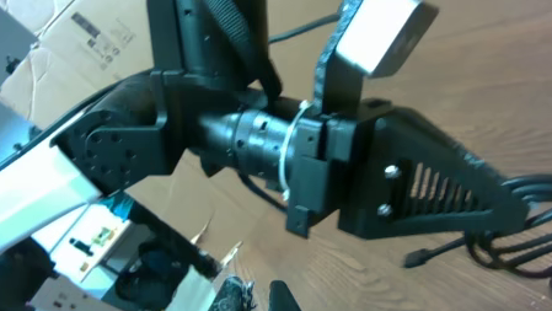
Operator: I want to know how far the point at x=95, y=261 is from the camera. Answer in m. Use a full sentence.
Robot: The point at x=95, y=261 sits 3.331 meters from the camera.
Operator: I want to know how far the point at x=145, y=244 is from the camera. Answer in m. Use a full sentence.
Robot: The point at x=145, y=244 sits 3.332 meters from the camera.
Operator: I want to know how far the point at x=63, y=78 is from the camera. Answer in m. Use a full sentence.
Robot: The point at x=63, y=78 sits 0.912 meters from the camera.
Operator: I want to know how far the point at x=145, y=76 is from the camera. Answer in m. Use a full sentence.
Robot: The point at x=145, y=76 sits 0.291 meters from the camera.
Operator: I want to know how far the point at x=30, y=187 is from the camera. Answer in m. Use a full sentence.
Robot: The point at x=30, y=187 sits 0.282 meters from the camera.
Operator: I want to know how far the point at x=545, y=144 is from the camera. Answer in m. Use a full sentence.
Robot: The point at x=545, y=144 sits 0.510 meters from the camera.
